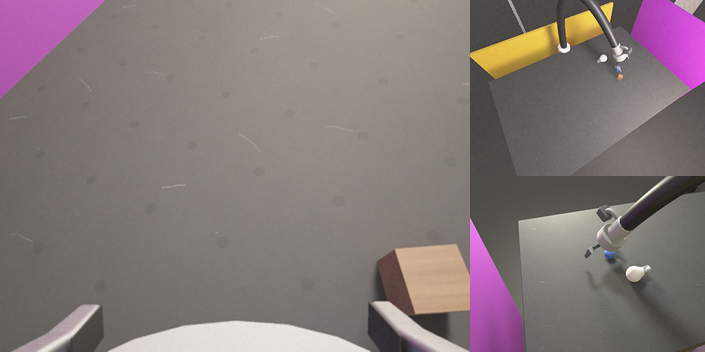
Q1. is the camera less than 200 mm away from the block at <426, 279>
Return a boolean.
A1. true

Q2. is the camera less than 200 mm away from the surface at <118, 308>
Return a boolean.
A2. true

Q3. is the camera less than 440 mm away from the surface at <115, 164>
Return a boolean.
A3. true

Q4. is the camera less than 400 mm away from the surface at <376, 41>
Return a boolean.
A4. true

Q5. is the camera less than 400 mm away from the surface at <339, 235>
Return a boolean.
A5. true

Q6. is the camera less than 500 mm away from the surface at <413, 25>
Return a boolean.
A6. true

Q7. How far is the surface at <283, 226> from me, looking through this camera? I need it in mm.
A7. 172

Q8. Calculate the distance from the surface at <115, 164> to the block at <426, 279>. I need it in mm.
A8. 195

